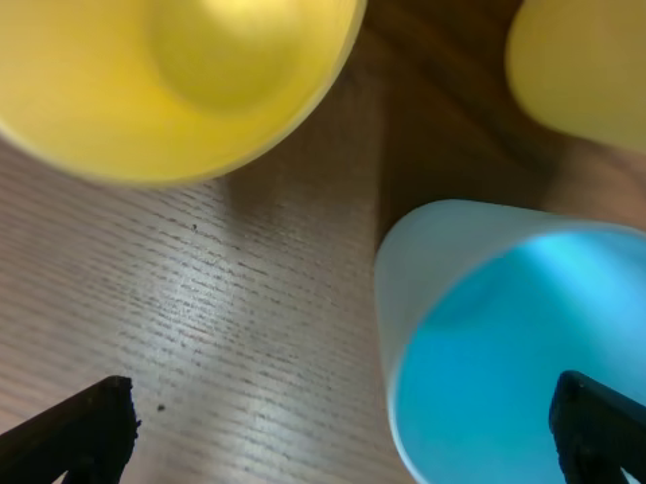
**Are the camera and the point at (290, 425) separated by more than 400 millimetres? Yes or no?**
no

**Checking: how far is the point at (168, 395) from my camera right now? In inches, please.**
approx. 7.3 inches

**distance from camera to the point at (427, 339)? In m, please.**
approx. 0.176 metres

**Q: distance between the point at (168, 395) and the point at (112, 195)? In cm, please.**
approx. 8.6 centimetres

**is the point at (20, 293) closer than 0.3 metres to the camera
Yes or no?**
yes

